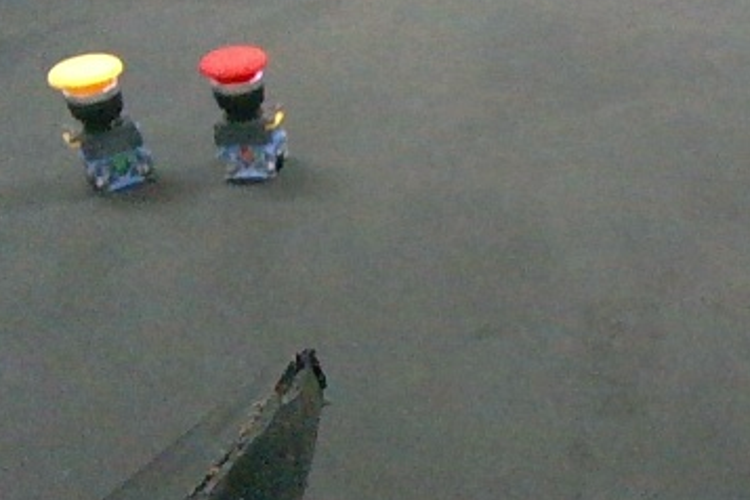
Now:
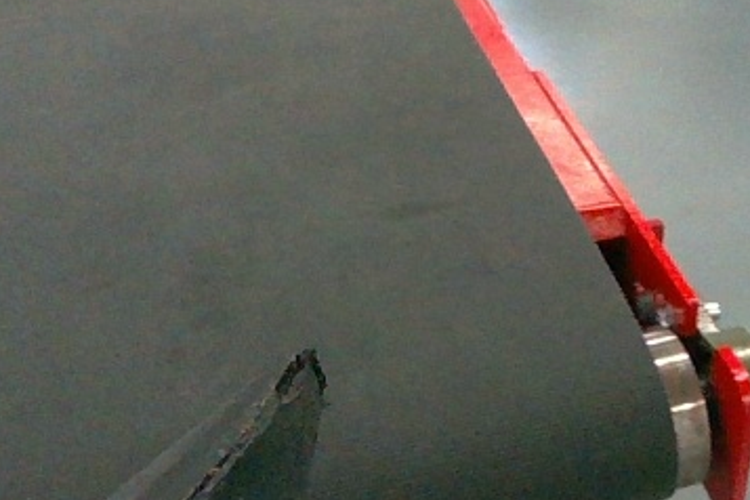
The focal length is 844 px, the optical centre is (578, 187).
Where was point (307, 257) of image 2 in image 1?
[721, 342]
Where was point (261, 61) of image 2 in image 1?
[630, 76]
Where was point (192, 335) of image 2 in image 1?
[598, 425]
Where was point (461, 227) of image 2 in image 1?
out of view
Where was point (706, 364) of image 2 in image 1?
out of view
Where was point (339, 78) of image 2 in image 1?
[719, 108]
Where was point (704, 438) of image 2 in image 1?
out of view
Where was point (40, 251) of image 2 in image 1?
[426, 273]
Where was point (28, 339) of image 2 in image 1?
[420, 387]
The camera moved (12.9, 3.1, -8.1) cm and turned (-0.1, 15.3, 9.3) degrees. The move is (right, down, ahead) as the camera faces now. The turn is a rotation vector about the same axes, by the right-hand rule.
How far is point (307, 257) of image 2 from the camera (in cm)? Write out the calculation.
In image 1: (721, 342)
Lens distortion: small
With the camera's turn undone = (721, 342) rotated by (0.1, -15.3, -9.3) degrees = (518, 332)
Disparity in x = 518 − 307 = 211 px
Pixels from centre = 518 − 578 = -60 px
Depth = (focal length × move right − pixels from centre × move ahead) / disparity = (844 × 12.9 − (-60) × (-8.1)) / 211 = (10887.6 − 486) / 211 = 10401.6 / 211 = 49.3 cm
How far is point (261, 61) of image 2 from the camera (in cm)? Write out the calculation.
In image 1: (630, 76)
Lens distortion: small
With the camera's turn undone = (630, 76) rotated by (0.1, -15.3, -9.3) degrees = (384, 84)
Disparity in x = 384 − 261 = 123 px
Pixels from centre = 384 − 578 = -194 px
Depth = (focal length × move right − pixels from centre × move ahead) / disparity = (844 × 12.9 − (-194) × (-8.1)) / 123 = (10887.6 − 1571.4) / 123 = 9316.2 / 123 = 75.7 cm
